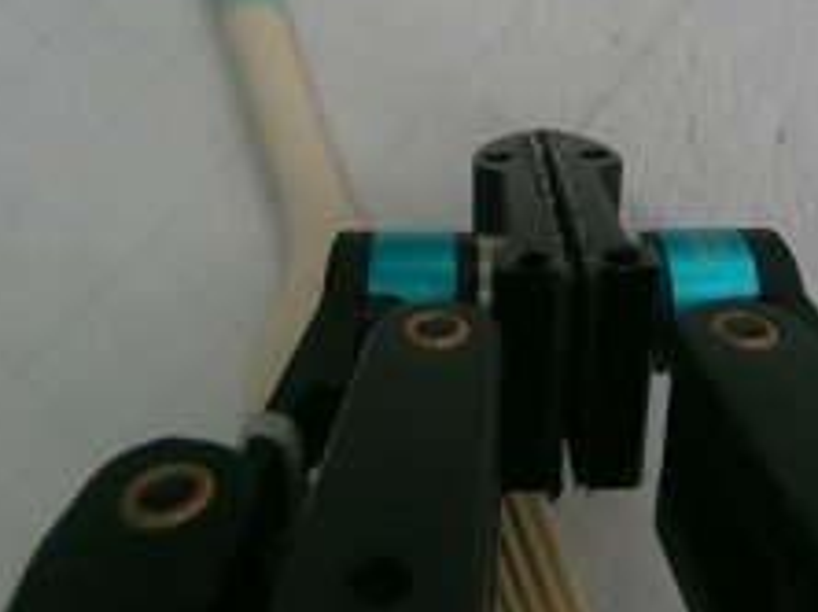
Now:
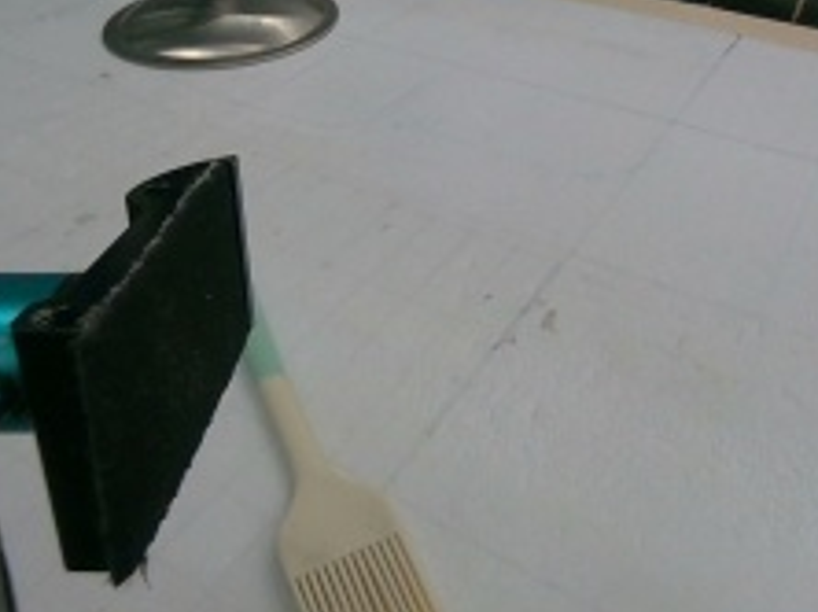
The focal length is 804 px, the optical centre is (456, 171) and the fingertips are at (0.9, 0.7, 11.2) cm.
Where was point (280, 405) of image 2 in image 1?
[264, 69]
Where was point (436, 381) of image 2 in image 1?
[581, 41]
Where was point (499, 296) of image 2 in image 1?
out of view
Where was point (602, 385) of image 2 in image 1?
out of view
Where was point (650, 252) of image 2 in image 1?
out of view
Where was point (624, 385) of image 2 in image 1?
out of view
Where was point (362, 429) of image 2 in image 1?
[424, 141]
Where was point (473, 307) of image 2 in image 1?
out of view
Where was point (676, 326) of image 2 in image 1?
out of view
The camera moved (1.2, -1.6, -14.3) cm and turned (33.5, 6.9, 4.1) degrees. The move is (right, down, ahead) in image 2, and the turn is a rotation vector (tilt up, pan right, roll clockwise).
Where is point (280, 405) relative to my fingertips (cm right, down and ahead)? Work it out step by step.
Same point in image 1: (264, 69)
Lens distortion: small
Without the rotation = (264, 69) rotated by (-33.5, -6.9, -4.1) degrees = (138, 596)
Parallax in y = 596 - 405 = 191 px
Pixels from centre = 596 - 171 = 425 px
Depth = (focal length × move down - pixels from centre × move ahead) / parallax = (804 × (-1.6) - 425 × (-14.3)) / 191 = (-1286.4 - (-6077.5)) / 191 = 4791.1 / 191 = 25.1 cm
Right of the camera = (x - centre x) × depth / focal length = (280 - 456) × 25.1 / 804 = -5.5 cm
Down from the camera = (y - centre y) × depth / focal length = (405 - 171) × 25.1 / 804 = 7.3 cm
From the fingertips = (right, down, depth) - fingertips = (-5.5, 7.3, 25.1) - (0.9, 0.7, 11.2) = (-6.4, 6.6, 13.9) cm
Between the fingers? no
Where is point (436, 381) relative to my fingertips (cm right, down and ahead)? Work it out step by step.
Same point in image 1: (581, 41)
Lens distortion: small
Without the rotation = (581, 41) rotated by (-33.5, -6.9, -4.1) degrees = (494, 527)
Parallax in y = 527 - 381 = 146 px
Pixels from centre = 527 - 171 = 356 px
Depth = (focal length × move down - pixels from centre × move ahead) / parallax = (804 × (-1.6) - 356 × (-14.3)) / 146 = (-1286.4 - (-5090.8)) / 146 = 3804.4 / 146 = 26.1 cm
Right of the camera = (x - centre x) × depth / focal length = (436 - 456) × 26.1 / 804 = -0.6 cm
Down from the camera = (y - centre y) × depth / focal length = (381 - 171) × 26.1 / 804 = 6.8 cm
From the fingertips = (right, down, depth) - fingertips = (-0.6, 6.8, 26.1) - (0.9, 0.7, 11.2) = (-1.5, 6.1, 14.9) cm
Between the fingers? no
